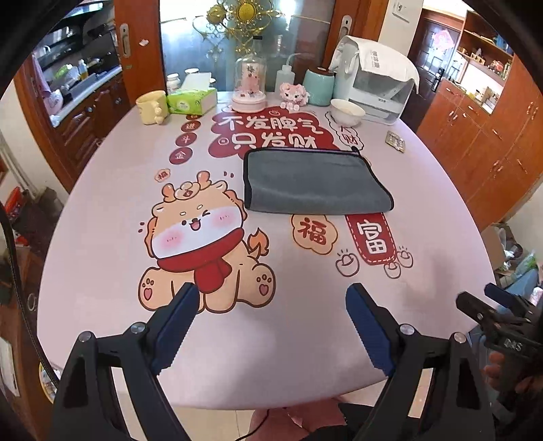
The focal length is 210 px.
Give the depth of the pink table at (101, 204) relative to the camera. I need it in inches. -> Looks like 13.3 in.
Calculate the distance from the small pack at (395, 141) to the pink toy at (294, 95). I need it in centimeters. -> Estimated: 37.3 cm.
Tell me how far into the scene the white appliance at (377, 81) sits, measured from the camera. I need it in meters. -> Maybe 0.486 m.
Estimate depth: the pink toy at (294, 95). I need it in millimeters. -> That's 552 mm.
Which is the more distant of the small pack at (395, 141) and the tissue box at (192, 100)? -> The small pack lies farther out.
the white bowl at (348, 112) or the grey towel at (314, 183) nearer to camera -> The grey towel, it seems.
